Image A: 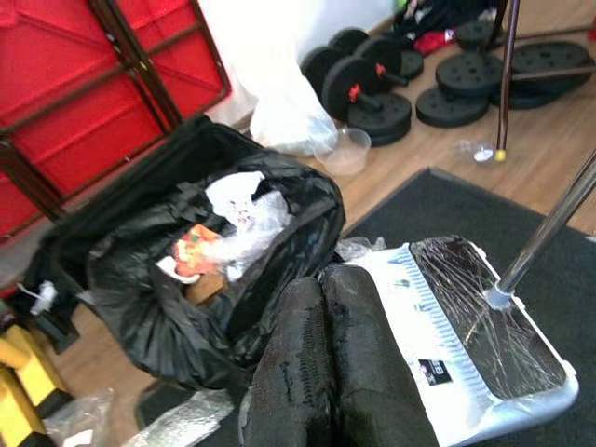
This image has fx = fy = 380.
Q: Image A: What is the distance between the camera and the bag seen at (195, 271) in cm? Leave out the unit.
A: 80.8
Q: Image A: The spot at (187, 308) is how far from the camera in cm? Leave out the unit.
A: 65.0
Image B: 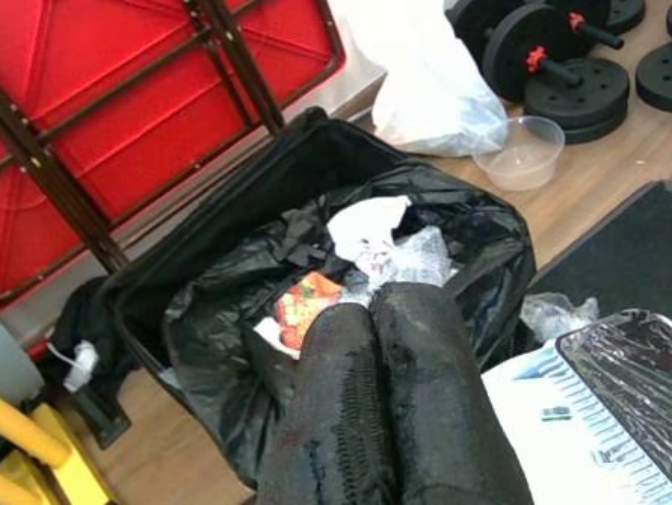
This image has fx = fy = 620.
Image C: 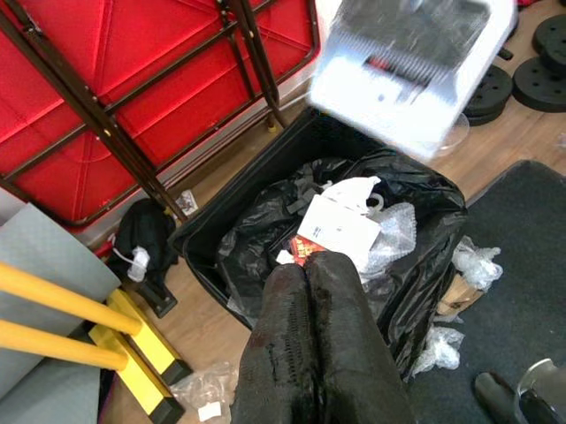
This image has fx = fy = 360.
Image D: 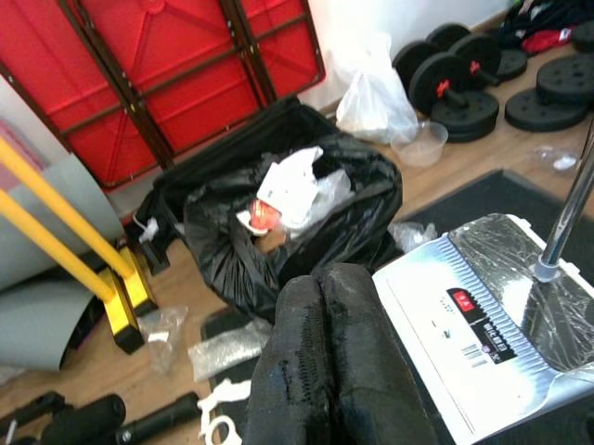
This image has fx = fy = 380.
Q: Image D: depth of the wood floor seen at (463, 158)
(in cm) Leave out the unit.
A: 115.1
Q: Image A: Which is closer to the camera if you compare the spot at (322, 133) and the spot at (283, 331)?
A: spot at (283, 331)
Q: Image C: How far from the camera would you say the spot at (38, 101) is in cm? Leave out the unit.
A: 68.3
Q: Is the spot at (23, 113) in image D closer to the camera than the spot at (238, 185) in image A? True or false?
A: False
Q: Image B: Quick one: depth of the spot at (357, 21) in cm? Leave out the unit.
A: 130.0
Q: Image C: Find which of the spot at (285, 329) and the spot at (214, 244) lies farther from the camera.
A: spot at (214, 244)
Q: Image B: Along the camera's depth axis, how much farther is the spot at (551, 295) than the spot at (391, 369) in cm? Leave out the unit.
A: 87.8
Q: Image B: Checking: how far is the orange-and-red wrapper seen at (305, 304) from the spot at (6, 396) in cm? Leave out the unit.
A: 49.5
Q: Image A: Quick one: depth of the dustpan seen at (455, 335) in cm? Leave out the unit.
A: 49.9
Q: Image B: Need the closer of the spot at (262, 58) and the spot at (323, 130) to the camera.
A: spot at (323, 130)
